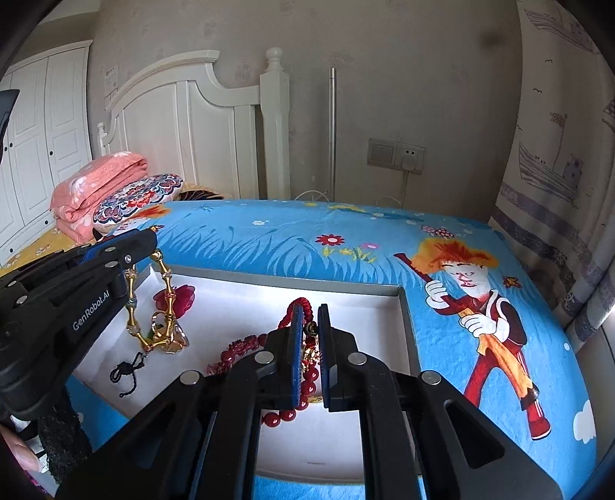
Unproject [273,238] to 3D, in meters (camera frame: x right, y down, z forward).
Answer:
(-0.055, -0.025, 0.359)

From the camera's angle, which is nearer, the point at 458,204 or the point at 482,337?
the point at 482,337

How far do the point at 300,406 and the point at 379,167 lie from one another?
713mm

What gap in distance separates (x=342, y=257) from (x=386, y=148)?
514mm

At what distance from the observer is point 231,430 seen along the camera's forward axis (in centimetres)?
4.6

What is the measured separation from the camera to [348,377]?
0.237ft

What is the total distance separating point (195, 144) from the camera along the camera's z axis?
2.733 feet

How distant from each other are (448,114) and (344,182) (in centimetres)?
42.0

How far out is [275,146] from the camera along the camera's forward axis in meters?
0.712

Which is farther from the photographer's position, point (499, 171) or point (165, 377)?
point (499, 171)

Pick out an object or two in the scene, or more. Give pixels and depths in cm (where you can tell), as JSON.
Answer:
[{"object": "gold bamboo-link chain necklace", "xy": [170, 297]}, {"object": "blue cartoon-print bedsheet", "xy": [346, 246], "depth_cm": 33.8}, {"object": "shallow grey-rimmed open box", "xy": [408, 308], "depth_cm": 19.3}, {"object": "black knotted cord", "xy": [129, 371]}]

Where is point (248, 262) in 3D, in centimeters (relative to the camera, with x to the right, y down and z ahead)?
(-8.0, 1.1, 30.7)

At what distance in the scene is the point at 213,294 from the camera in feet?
0.788

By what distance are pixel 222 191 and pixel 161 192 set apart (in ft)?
0.965

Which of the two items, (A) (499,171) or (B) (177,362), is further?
(A) (499,171)

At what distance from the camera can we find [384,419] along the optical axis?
0.163 ft

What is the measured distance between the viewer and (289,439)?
0.425ft

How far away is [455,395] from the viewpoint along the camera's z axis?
54 millimetres
